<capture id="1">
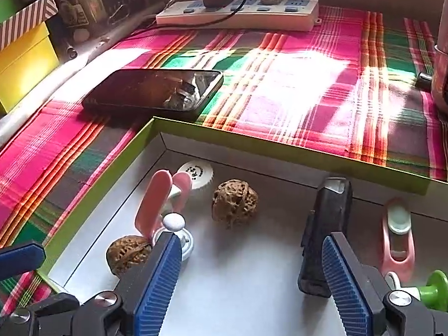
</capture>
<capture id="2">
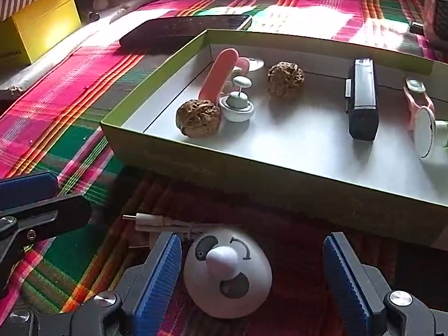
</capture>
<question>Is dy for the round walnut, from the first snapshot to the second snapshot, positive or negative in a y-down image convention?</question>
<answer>Negative</answer>
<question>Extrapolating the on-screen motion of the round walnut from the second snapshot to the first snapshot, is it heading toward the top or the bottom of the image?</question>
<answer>The bottom</answer>
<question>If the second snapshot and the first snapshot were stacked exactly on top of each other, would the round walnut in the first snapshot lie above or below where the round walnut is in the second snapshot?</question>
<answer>Below</answer>
